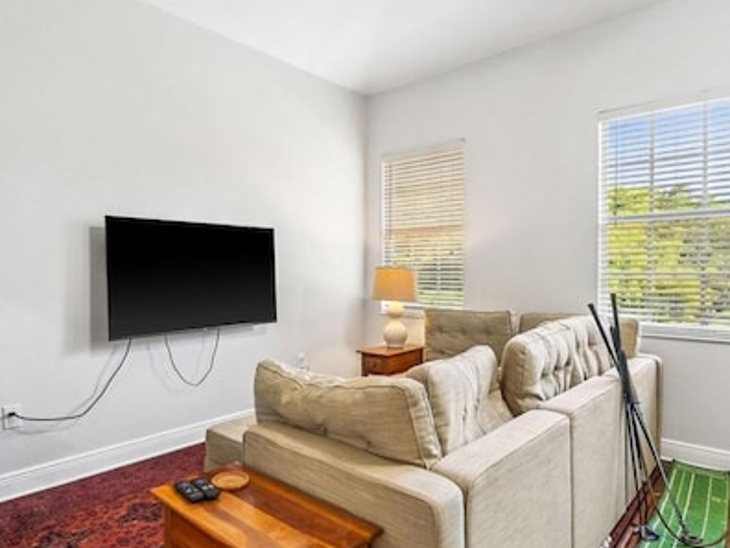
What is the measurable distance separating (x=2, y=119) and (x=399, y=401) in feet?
8.82

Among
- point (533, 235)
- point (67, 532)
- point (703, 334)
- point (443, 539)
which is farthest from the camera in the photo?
point (533, 235)

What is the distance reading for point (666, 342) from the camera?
3.40 m

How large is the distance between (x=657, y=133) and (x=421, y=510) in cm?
327

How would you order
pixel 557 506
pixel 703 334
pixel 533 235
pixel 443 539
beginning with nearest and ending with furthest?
pixel 443 539 < pixel 557 506 < pixel 703 334 < pixel 533 235

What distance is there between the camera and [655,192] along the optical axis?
347 cm

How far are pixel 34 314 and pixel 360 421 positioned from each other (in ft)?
7.46

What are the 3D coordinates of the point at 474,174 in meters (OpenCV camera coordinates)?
(0.93, -0.86, 4.31)

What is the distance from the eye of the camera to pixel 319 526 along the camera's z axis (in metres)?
1.32

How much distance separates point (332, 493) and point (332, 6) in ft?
10.4

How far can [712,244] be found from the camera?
3.26 meters

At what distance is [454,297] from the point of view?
4.53 meters

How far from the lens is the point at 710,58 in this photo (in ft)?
10.6

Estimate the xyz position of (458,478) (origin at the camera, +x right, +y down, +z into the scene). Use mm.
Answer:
(245, 546, 1340)

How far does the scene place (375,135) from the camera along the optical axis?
501 centimetres

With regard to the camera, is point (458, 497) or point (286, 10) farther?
point (286, 10)

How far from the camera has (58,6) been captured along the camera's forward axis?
2804mm

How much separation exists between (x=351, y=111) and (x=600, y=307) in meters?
2.88

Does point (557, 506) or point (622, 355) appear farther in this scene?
point (622, 355)

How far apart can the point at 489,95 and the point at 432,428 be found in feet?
11.4

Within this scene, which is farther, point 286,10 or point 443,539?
point 286,10

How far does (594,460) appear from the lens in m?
2.09

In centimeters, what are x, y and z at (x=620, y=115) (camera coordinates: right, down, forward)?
(178, -112, 357)
